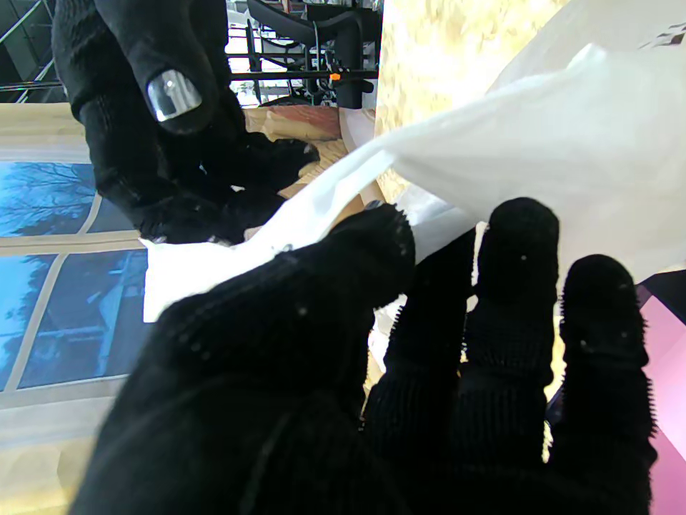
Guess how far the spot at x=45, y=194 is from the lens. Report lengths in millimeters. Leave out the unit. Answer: 779
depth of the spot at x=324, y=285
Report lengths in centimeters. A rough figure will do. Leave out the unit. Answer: 7
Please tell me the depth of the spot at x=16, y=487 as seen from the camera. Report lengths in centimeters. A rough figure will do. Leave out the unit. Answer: 41
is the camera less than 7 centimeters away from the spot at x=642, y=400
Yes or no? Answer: no
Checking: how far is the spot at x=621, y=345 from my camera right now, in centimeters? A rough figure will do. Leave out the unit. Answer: 10
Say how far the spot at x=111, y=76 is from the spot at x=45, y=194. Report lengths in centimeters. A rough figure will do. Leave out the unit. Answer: 77
